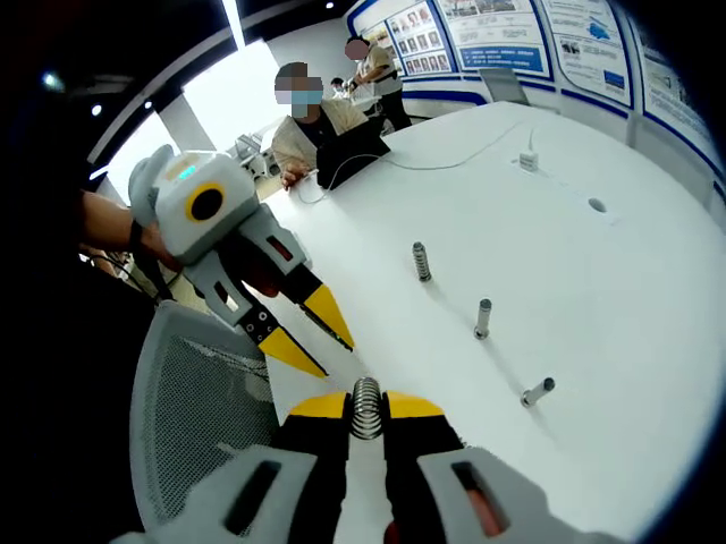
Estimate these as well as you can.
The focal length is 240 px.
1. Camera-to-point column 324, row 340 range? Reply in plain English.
Somewhere near 29 cm.
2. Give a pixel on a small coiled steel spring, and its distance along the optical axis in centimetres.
column 363, row 407, 10 cm
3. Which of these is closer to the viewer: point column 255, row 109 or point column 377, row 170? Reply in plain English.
I'd say point column 377, row 170.
